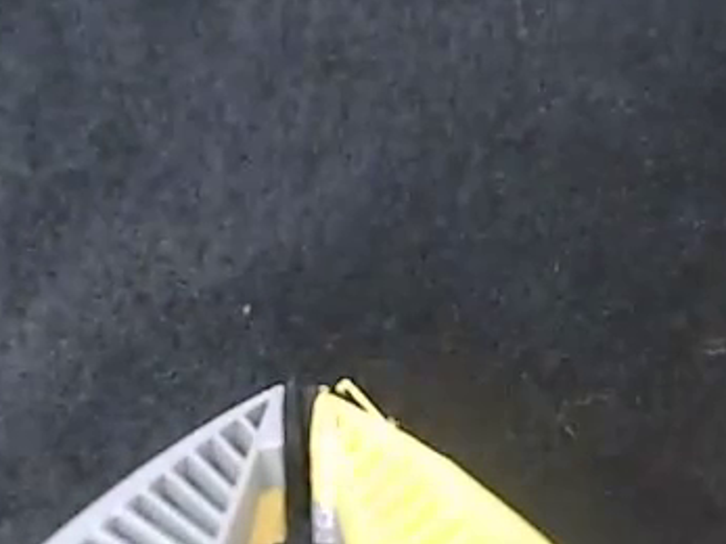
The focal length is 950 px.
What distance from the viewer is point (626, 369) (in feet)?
0.446

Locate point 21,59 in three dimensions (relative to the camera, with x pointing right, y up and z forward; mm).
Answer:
(-44, 27, 122)

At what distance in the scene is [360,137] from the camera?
128mm

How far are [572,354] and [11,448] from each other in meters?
0.079

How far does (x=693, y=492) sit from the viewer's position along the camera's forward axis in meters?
0.140

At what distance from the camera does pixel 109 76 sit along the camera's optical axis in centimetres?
12.4

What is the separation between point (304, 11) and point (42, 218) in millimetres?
44

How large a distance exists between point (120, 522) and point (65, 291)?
0.133 ft

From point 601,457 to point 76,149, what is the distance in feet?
0.278

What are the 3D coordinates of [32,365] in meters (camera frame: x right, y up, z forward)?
(-0.045, -0.013, 0.129)

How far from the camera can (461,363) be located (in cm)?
13.4

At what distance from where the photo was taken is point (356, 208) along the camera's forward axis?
129 millimetres

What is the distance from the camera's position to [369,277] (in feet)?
0.427

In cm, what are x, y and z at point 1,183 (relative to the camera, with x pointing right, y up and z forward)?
(-4.7, 1.2, 12.4)

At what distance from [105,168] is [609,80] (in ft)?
0.225

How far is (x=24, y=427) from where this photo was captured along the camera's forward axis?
13.0 cm

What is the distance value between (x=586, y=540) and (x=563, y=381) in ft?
0.081

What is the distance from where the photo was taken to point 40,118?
0.123 metres
